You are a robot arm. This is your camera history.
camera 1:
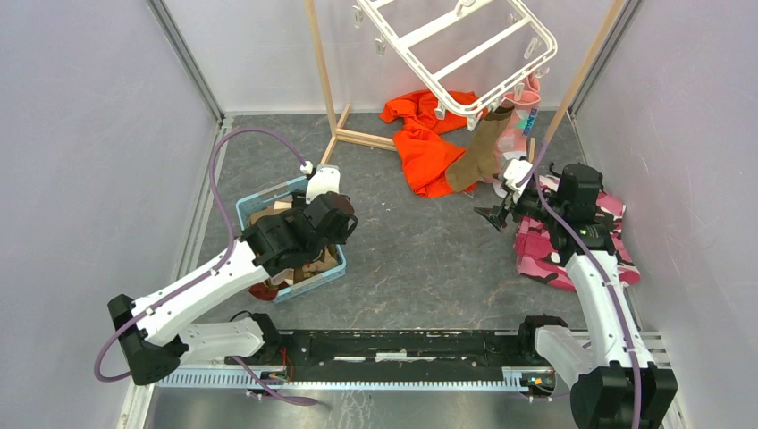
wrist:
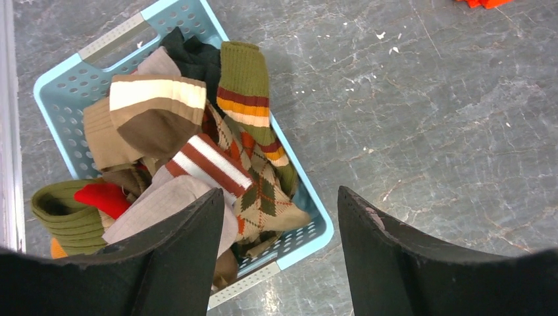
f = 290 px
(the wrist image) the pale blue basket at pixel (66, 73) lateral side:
left
